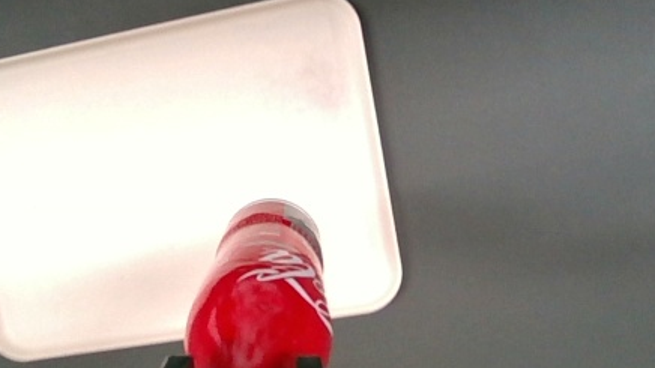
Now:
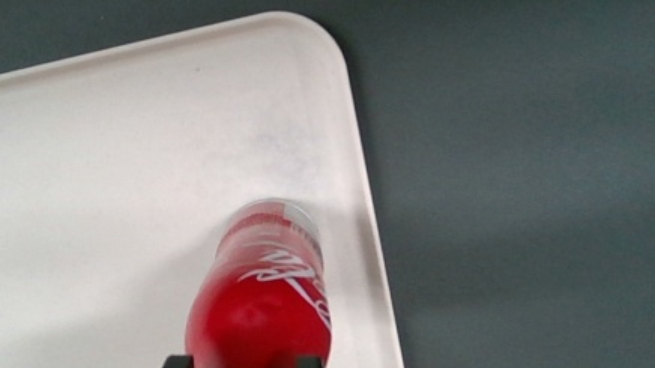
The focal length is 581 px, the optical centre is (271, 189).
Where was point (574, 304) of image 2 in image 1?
[507, 185]
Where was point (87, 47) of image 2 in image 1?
[198, 11]
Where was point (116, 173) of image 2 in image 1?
[212, 92]
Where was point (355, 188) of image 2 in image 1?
[364, 104]
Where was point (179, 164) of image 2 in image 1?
[253, 87]
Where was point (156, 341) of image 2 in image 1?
[233, 204]
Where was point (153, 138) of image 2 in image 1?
[237, 70]
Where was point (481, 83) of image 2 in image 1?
[447, 38]
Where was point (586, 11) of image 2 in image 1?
out of view
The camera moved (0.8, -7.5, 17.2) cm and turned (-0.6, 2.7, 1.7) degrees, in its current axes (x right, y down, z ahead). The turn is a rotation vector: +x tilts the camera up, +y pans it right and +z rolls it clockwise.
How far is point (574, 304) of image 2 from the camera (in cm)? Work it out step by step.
Match in image 1: (507, 185)
Lens distortion: small
With the camera's turn undone = (507, 185) rotated by (0.6, -2.7, -1.7) degrees = (475, 173)
Disparity in y = 173 - 304 = -131 px
Pixels from centre = 173 - 189 = -16 px
Depth = (focal length * move down - pixels from centre * move ahead) / disparity = (581 * (-7.5) - (-16) * 17.2) / (-131) = (-4357.5 - (-275.2)) / (-131) = -4082.3 / (-131) = 31.2 cm
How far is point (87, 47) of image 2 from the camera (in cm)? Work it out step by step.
Match in image 1: (198, 11)
Lens distortion: small
With the camera's turn undone = (198, 11) rotated by (0.6, -2.7, -1.7) degrees = (164, 6)
Disparity in x = 164 - 87 = 77 px
Pixels from centre = 164 - 271 = -107 px
Depth = (focal length * move right - pixels from centre * move ahead) / disparity = (581 * 0.8 - (-107) * 17.2) / 77 = (464.8 - (-1840.4)) / 77 = 2305.2 / 77 = 29.9 cm
